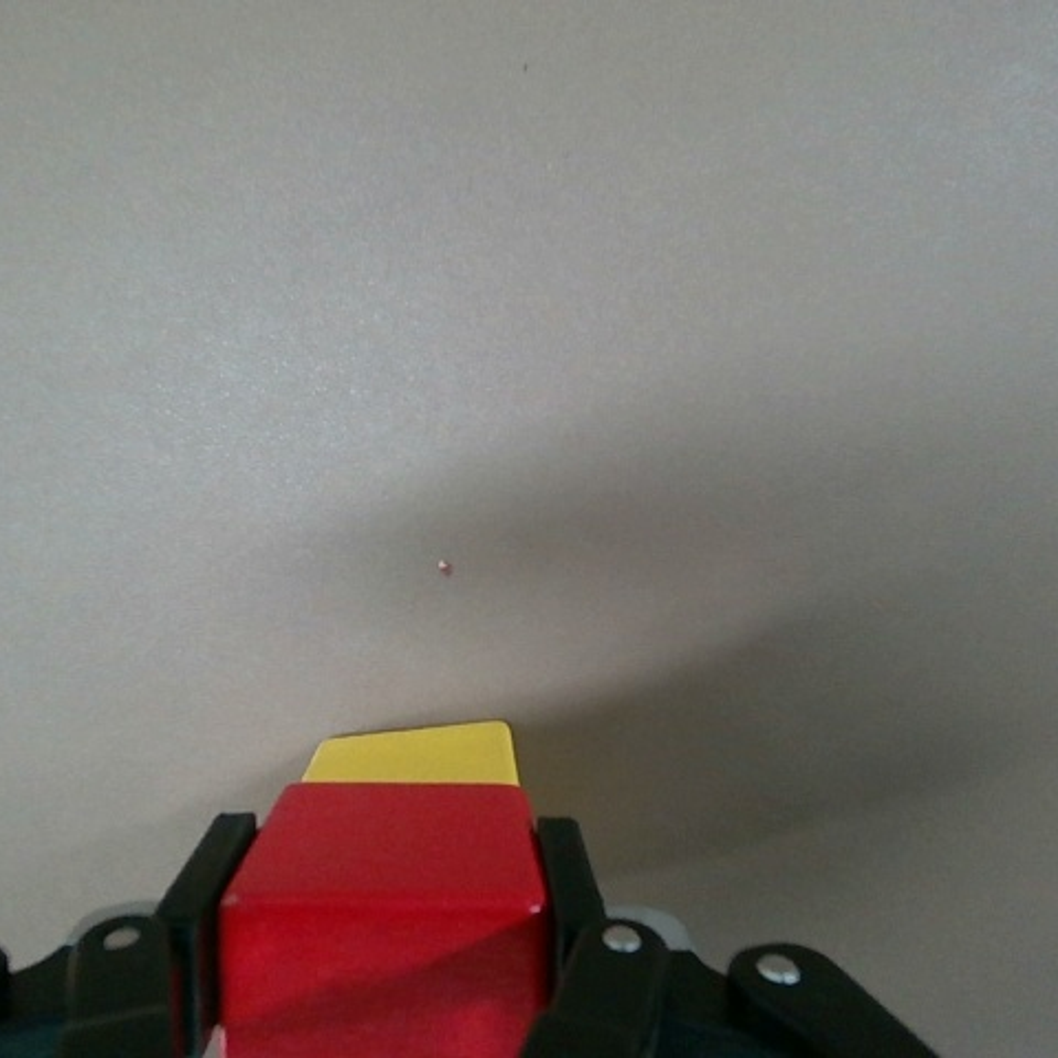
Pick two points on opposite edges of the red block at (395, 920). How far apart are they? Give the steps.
Actual size ≈ 4.6 cm
Endpoints: (221, 920), (547, 920)
Size in pixels = 547 - 221 = 326 px
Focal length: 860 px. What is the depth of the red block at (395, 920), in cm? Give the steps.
Distance from the camera = focal length × actual size / size in pixels = 860 × 4.6 / 326 = 12.1 cm
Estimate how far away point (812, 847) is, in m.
0.22
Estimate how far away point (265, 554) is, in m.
0.22
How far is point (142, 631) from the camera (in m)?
0.22
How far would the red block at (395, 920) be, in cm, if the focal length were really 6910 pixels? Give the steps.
Distance from the camera = focal length × actual size / size in pixels = 6910 × 4.6 / 326 = 97.5 cm
